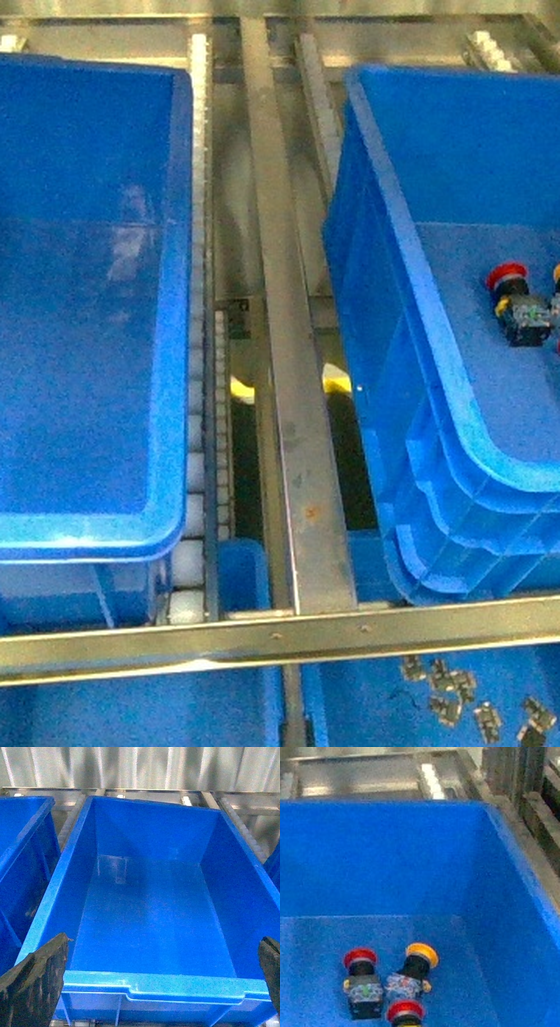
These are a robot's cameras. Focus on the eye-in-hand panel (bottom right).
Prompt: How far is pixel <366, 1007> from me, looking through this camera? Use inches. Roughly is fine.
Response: 21 inches

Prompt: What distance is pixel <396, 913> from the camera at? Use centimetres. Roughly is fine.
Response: 70 centimetres

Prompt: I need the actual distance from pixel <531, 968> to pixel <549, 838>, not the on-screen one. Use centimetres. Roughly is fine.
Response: 46 centimetres

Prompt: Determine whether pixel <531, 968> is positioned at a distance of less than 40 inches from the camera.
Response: yes

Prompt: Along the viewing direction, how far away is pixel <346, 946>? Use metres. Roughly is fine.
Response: 0.65 metres

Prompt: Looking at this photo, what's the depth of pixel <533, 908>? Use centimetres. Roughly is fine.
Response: 47 centimetres

